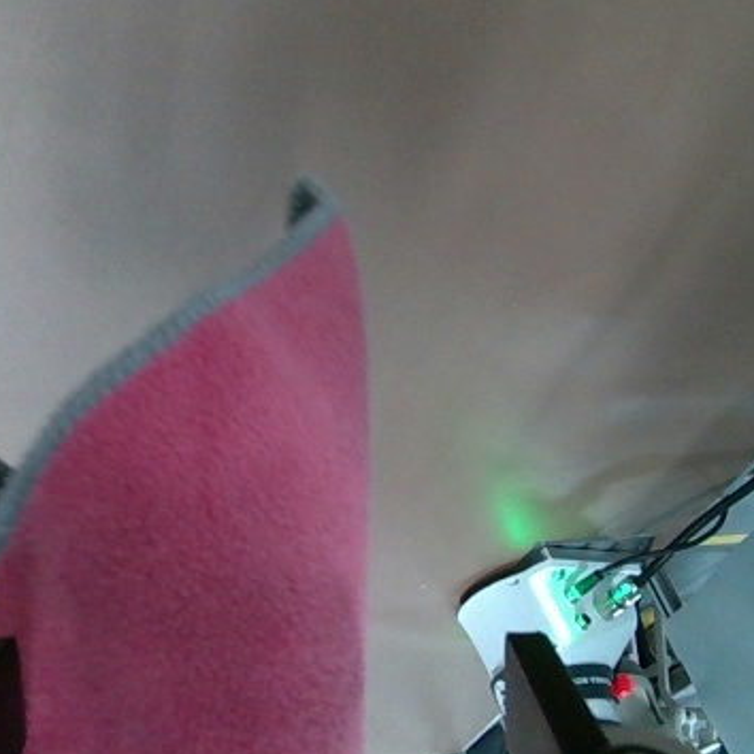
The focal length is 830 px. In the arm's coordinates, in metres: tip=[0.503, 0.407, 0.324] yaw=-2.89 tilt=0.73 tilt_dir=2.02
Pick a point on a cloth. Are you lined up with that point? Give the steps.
Cloth: pixel (209, 556)
Where the gripper would land if lowered vertically: (262, 620)
Error right in the image ≈ -0.008 m
Error up in the image ≈ 0.007 m
Image right, in the arm's axes = (cos(yaw), sin(yaw)) = (cos(-2.89), sin(-2.89)) = (-0.969, -0.249)
Image up, in the arm's axes = (-sin(yaw), cos(yaw)) = (0.249, -0.969)
Move = error right × image right + error up × image up = -0.008 × (-0.969, -0.249) + 0.007 × (0.249, -0.969) = (0.009, -0.005) m
Target = tip + move = (0.503, 0.407) + (0.009, -0.005) = (0.512, 0.402) m
Length of the move = √(0.009² + (-0.005)²) = 0.010 m
Lined up (within 0.02 m)? 0.010 < 0.02, so yes
